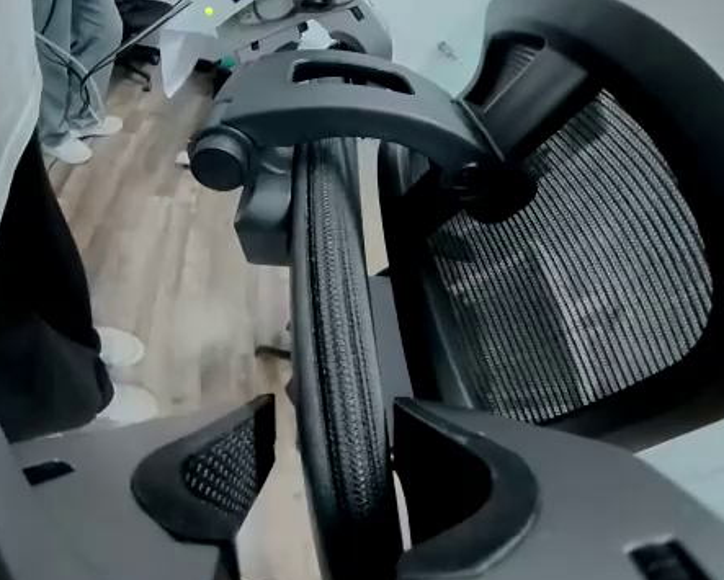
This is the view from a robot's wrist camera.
Query: Which is closest to the camera between the spot at (182, 374) and the spot at (152, 152)?
Result: The spot at (182, 374)
Query: From where this photo was taken, how far away is the spot at (177, 337)?
Result: 66.3 centimetres
Query: Tell me the distance between the camera and the spot at (133, 249).
Result: 64.6 centimetres
Query: Estimate the camera's range to the spot at (272, 492).
Result: 65.9 centimetres
Query: Could you estimate how far the spot at (144, 239) is from the camera?
Result: 67.9 centimetres
Query: How far is the spot at (167, 332) from where the picture was taken?
Result: 64.8 centimetres
Query: Judging from the image, how far is the spot at (152, 152) from the spot at (182, 374)?
Result: 97.3 centimetres
